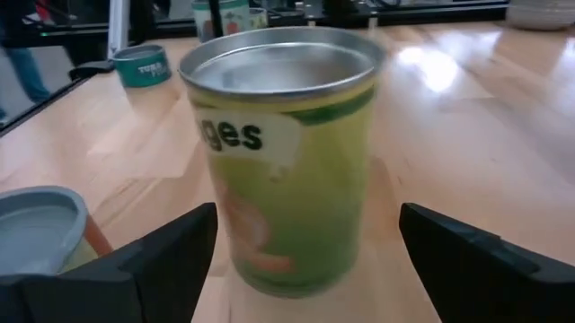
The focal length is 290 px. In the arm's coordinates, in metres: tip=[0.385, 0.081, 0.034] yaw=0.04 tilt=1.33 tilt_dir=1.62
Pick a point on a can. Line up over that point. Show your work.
Can: pixel (284, 161)
Spot straight below the gripper: (313, 284)
Error right in the image ≈ -0.009 m
Error up in the image ≈ -0.009 m, ignoring height (the point only appears above the landing spot because of the viewpoint)
Image right, in the arm's axes = (cos(yaw), sin(yaw)) = (cos(0.04), sin(0.04)) = (0.999, 0.040)
Image up, in the arm's axes = (-sin(yaw), cos(yaw)) = (-0.040, 0.999)
Move = error right × image right + error up × image up = -0.009 × (0.999, 0.040) + (-0.009) × (-0.040, 0.999) = (-0.009, -0.009) m
Goal = tip + move = (0.385, 0.081) + (-0.009, -0.009) = (0.376, 0.072) m
Length of the move = √((-0.009)² + (-0.009)²) = 0.013 m
Lined up to begin with (within 0.02 m)? 0.013 < 0.02, so yes
